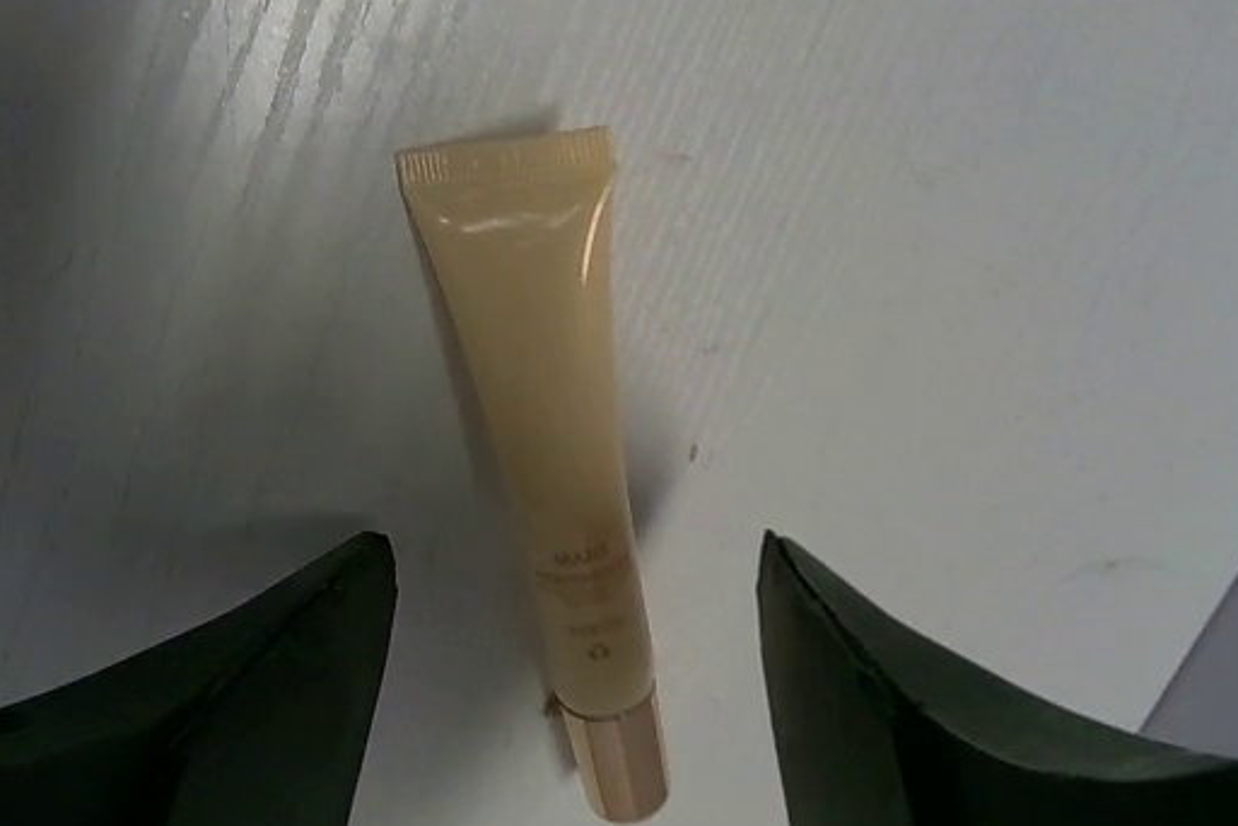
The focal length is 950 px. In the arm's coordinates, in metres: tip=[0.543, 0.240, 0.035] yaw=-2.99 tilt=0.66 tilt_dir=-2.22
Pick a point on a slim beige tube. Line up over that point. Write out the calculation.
Slim beige tube: pixel (544, 435)
Where the gripper would land: (573, 554)
Gap right in the image ≈ -0.004 m
Gap up in the image ≈ 0.021 m
Image right, in the arm's axes = (cos(yaw), sin(yaw)) = (cos(-2.99), sin(-2.99)) = (-0.989, -0.151)
Image up, in the arm's axes = (-sin(yaw), cos(yaw)) = (0.151, -0.989)
Move = gap right × image right + gap up × image up = -0.004 × (-0.989, -0.151) + 0.021 × (0.151, -0.989) = (0.007, -0.020) m
New position = tip + move = (0.543, 0.240) + (0.007, -0.020) = (0.550, 0.220) m
Distance to move = √(0.007² + (-0.020)²) = 0.021 m
Lined up before the move (within 0.02 m)? 0.021 ≥ 0.02, so no
